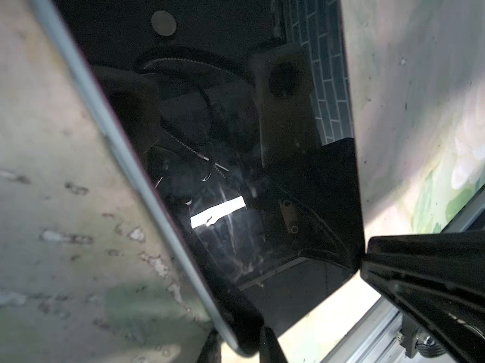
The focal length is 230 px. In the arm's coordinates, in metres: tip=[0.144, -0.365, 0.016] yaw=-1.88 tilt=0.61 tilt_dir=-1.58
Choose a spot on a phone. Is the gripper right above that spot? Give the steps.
Phone: pixel (231, 228)
Where the gripper would land: (235, 337)
Offset right in the picture ≈ 0.000 m
Offset up in the picture ≈ 0.043 m
Picture right, in the arm's axes = (cos(yaw), sin(yaw)) = (cos(-1.88), sin(-1.88)) = (-0.304, -0.953)
Picture up, in the arm's axes = (-sin(yaw), cos(yaw)) = (0.953, -0.304)
Move = offset right · picture right + offset up · picture up = 0.000 · (-0.304, -0.953) + 0.043 · (0.953, -0.304) = (0.041, -0.013) m
Target = tip + move = (0.144, -0.365) + (0.041, -0.013) = (0.185, -0.378) m
Distance to move = √(0.041² + (-0.013)²) = 0.043 m
Lined up (within 0.02 m)? 0.043 ≥ 0.02, so no
